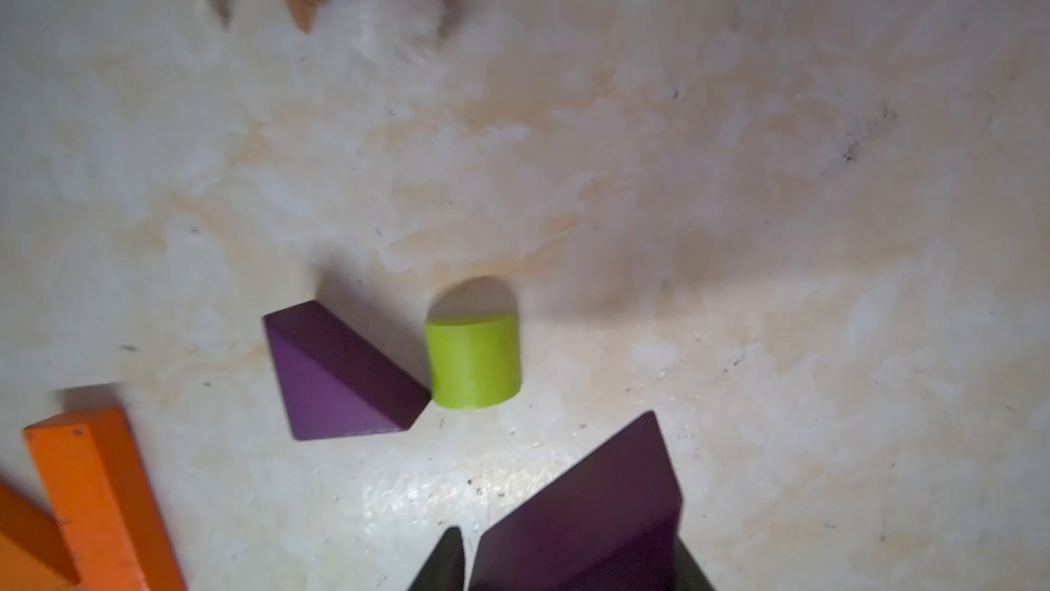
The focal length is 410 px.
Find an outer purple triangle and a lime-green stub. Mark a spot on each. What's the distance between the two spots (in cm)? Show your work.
Outer purple triangle: pixel (605, 533), depth ~ 8.3 cm
Lime-green stub: pixel (475, 361), depth ~ 14.6 cm
Offset in the image plane ~ 4.5 cm
Depth offset = 14.6 - 8.3 = 6.3 cm
Distance = sqrt(offset in the image plane**2 + depth offset**2) = sqrt(4.5**2 + 6.3**2) = 7.7 cm
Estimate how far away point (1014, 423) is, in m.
0.164
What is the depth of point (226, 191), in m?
0.155
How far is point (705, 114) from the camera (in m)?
0.146
